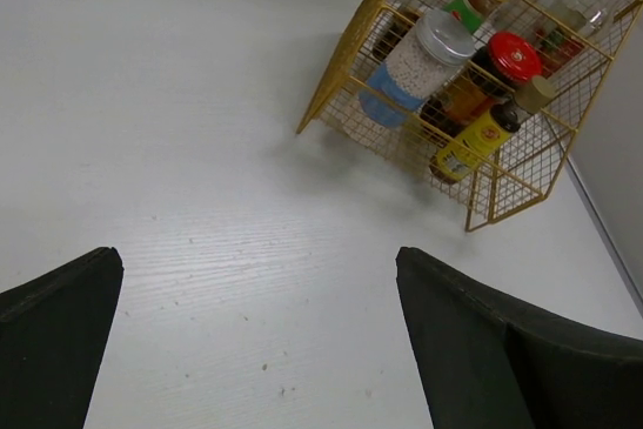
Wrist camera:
**How far does the camera sit from the yellow-capped sauce bottle near (499, 123)? No need to be exact.**
18 in

**In the real world, how long is the yellow-capped sauce bottle near (499, 123)? No need to be exact.**
6 in

**Determine whether the yellow-capped sauce bottle near (499, 123) is wider than 3 in.**
no

